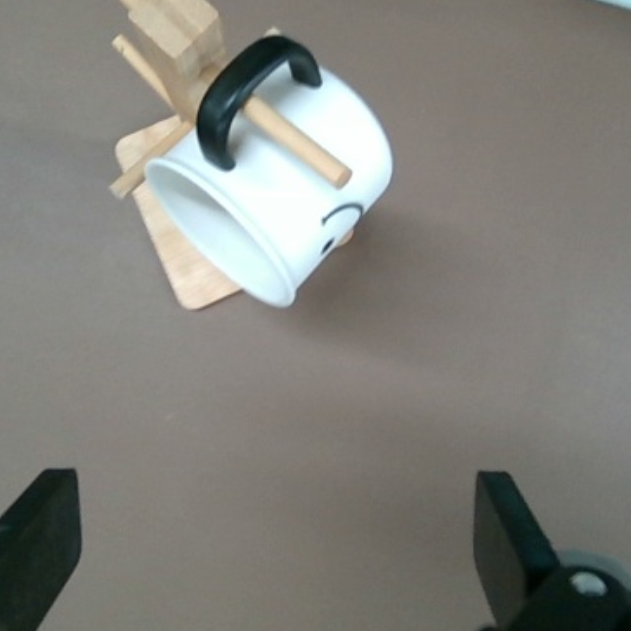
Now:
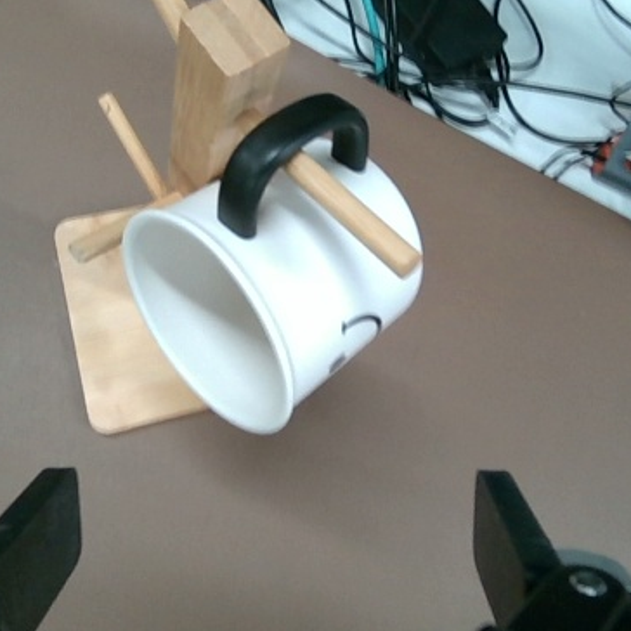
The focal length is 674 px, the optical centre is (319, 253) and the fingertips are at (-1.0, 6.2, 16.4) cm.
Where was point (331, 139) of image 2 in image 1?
[288, 66]
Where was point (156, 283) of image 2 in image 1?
[184, 202]
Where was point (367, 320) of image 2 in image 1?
[345, 208]
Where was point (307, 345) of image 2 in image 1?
[294, 243]
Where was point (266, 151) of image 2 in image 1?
[224, 99]
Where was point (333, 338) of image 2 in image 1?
[317, 231]
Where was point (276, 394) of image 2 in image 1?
[281, 281]
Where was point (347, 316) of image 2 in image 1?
[325, 211]
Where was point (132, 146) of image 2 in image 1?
[150, 76]
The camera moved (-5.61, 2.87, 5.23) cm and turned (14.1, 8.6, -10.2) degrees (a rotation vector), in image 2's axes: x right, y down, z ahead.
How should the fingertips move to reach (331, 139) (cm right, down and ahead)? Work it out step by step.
In image 1: (288, 66)
Lens distortion: small
Without the rotation = (288, 66) rotated by (-14.1, -8.6, 10.2) degrees = (207, 223)
Parallax in x = 207 - 331 = -124 px
Pixels from centre = 207 - 319 = -112 px
Depth = (focal length * move right - pixels from centre * move ahead) / parallax = (674 * (-5.61) - (-112) * 5.23) / (-124) = (-3781.14 - (-585.76)) / (-124) = -3195.38 / (-124) = 25.8 cm
Right of the camera = (x - centre x) * depth / focal length = (331 - 319) * 25.8 / 674 = 0.5 cm
Down from the camera = (y - centre y) * depth / focal length = (139 - 253) * 25.8 / 674 = -4.4 cm
Offset = (right, down, depth) - fingertips = (0.5, -4.4, 25.8) - (-1.0, 6.2, 16.4) = (1.5, -10.6, 9.4) cm
Would the fingertips close on that exact spot? no
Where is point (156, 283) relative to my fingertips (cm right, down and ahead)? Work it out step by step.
In image 1: (184, 202)
Lens distortion: small
Without the rotation = (184, 202) rotated by (-14.1, -8.6, 10.2) degrees = (70, 336)
Parallax in x = 70 - 156 = -86 px
Pixels from centre = 70 - 319 = -249 px
Depth = (focal length * move right - pixels from centre * move ahead) / parallax = (674 * (-5.61) - (-249) * 5.23) / (-86) = (-3781.14 - (-1302.27)) / (-86) = -2478.87 / (-86) = 28.8 cm
Right of the camera = (x - centre x) * depth / focal length = (156 - 319) * 28.8 / 674 = -7.0 cm
Down from the camera = (y - centre y) * depth / focal length = (283 - 253) * 28.8 / 674 = 1.3 cm
Offset = (right, down, depth) - fingertips = (-7.0, 1.3, 28.8) - (-1.0, 6.2, 16.4) = (-6.0, -4.9, 12.4) cm
Would the fingertips close on that exact spot? no
